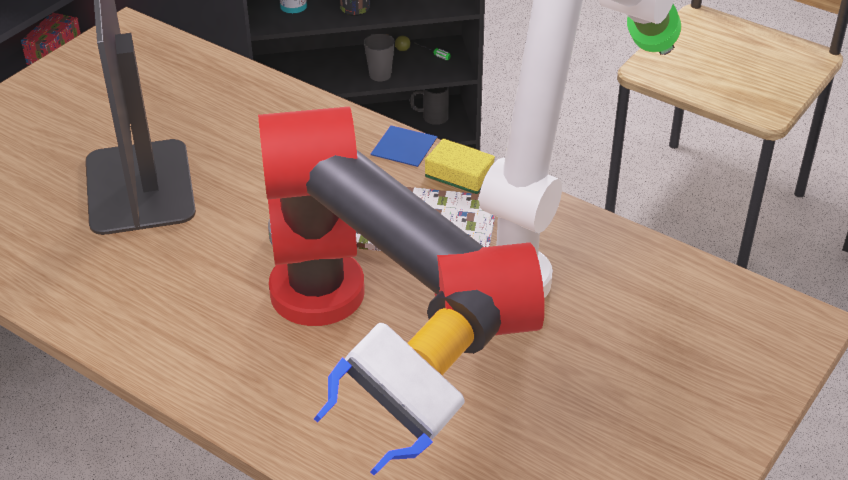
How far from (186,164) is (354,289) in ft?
1.461

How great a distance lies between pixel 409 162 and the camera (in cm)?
217.5

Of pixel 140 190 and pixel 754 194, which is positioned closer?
pixel 140 190

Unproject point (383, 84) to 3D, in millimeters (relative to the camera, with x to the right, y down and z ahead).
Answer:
(-101, -389, 3212)

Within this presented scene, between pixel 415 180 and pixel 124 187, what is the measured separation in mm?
481

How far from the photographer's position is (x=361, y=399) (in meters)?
1.784

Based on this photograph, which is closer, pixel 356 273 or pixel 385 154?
pixel 356 273

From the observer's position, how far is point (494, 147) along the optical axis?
3661 mm

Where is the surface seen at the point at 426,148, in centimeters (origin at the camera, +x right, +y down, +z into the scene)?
(0.4, -15.7, 220.4)

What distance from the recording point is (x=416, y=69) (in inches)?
128.38

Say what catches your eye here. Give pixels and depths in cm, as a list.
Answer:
- tile (404, 146): 220.8 cm

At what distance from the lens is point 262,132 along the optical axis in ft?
5.242

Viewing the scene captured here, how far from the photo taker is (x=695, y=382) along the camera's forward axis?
1.806m

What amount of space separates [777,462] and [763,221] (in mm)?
817

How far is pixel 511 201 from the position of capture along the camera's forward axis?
1.801 meters

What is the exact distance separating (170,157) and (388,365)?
2.885 feet

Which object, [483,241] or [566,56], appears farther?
[483,241]

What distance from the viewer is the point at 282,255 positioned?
1.808 m
